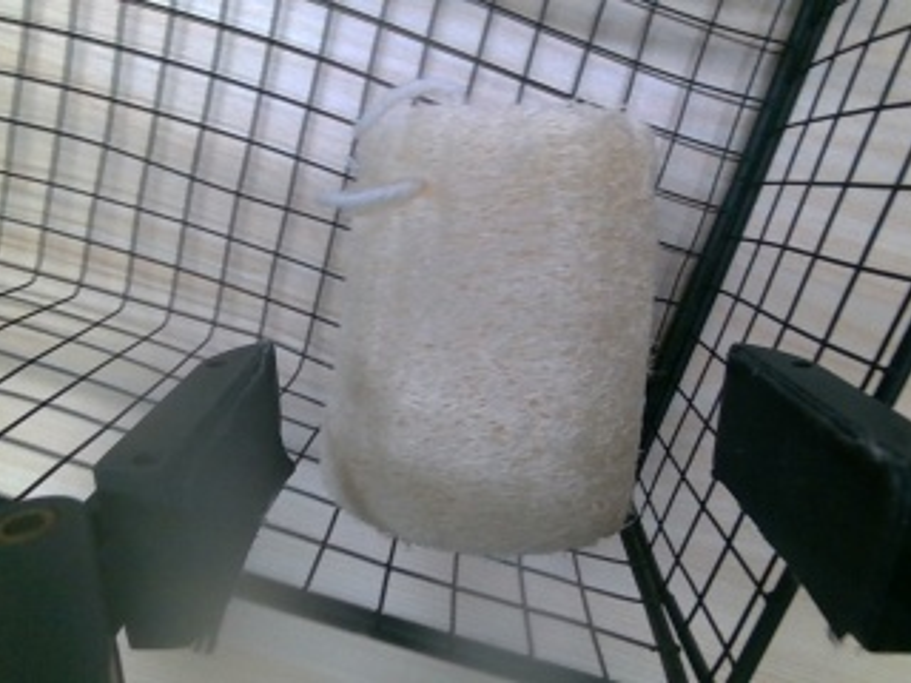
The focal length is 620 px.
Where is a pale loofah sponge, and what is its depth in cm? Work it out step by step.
Location: (482, 425)
Edges: (479, 549), (501, 109)
Span in the image = sqrt((501 - 479)^2 + (549 - 109)^2) = 441 px
Real span: about 7.5 cm
Distance = focal length * real span / span in the image = 620 * 7.5 / 441 = 10.5 cm
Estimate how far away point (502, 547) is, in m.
0.108
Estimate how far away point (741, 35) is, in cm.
14.5
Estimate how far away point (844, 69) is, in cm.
14.4
